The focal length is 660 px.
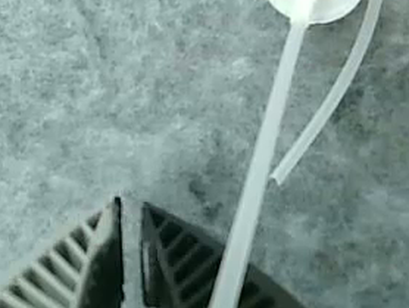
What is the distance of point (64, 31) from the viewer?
0.156 m

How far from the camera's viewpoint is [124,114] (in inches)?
5.95

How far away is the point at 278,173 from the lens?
148mm

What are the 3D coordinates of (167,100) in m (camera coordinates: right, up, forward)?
(-0.009, 0.012, 0.152)

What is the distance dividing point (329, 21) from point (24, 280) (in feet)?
0.270

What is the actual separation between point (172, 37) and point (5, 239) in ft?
0.195

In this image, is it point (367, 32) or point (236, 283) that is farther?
point (367, 32)

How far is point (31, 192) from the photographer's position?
0.482 feet

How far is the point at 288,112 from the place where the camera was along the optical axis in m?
0.152

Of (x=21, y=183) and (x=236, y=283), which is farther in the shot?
(x=21, y=183)

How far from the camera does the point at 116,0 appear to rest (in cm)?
15.8

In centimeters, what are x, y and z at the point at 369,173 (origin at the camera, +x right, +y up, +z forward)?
(3.7, -0.4, 14.8)

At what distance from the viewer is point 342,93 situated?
0.500ft

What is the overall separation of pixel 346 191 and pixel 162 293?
54 millimetres

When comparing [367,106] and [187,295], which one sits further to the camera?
[367,106]

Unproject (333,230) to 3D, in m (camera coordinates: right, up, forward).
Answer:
(0.028, -0.017, 0.145)

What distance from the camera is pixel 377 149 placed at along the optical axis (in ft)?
0.491

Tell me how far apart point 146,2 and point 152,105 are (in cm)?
2.6

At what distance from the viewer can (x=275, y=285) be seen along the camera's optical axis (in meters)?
0.107

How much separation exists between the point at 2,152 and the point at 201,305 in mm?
68
